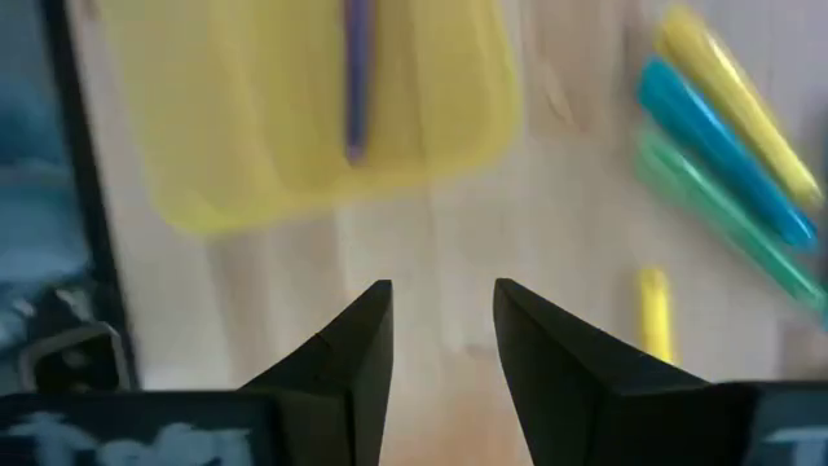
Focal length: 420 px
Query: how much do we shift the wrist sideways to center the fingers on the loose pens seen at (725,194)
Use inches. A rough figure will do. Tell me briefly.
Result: Just about 4 in right.
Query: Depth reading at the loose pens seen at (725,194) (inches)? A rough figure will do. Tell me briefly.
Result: Close to 6 in.
